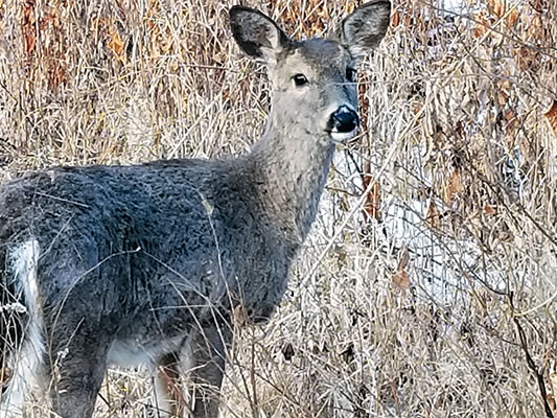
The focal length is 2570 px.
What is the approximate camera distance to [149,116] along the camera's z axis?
485 inches

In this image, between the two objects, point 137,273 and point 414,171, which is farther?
point 414,171

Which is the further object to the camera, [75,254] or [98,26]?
[98,26]

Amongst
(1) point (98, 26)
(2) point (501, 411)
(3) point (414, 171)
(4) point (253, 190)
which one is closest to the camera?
(2) point (501, 411)

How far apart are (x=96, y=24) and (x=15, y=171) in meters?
3.37

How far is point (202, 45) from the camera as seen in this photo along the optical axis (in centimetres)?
1333

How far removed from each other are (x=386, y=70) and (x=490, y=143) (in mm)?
2602

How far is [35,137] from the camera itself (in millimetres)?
13531

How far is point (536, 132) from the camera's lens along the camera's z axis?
434 inches

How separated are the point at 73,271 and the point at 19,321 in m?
0.33

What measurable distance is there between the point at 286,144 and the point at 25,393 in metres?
2.52

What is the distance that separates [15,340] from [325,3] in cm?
610

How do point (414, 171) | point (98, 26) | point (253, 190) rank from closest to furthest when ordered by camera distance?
point (253, 190)
point (414, 171)
point (98, 26)

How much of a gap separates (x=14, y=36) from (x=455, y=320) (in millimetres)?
6106

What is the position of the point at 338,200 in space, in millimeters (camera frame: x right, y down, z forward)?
(279, -42, 12075)

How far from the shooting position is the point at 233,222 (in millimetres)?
9085

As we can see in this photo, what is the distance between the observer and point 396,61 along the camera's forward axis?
12259 mm

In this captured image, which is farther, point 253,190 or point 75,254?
point 253,190

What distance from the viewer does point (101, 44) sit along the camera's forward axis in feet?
47.8

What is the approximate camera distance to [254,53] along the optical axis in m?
10.1

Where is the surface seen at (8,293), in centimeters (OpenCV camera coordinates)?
(-75, 24, 719)

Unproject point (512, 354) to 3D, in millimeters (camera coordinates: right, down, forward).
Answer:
(722, 449, 7940)

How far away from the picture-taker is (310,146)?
9651 mm
